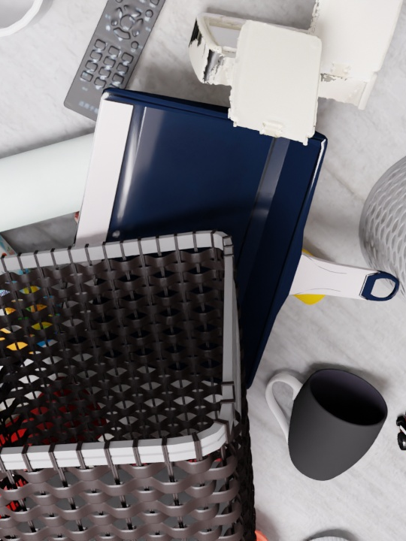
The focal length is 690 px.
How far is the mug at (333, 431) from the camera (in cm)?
72.6
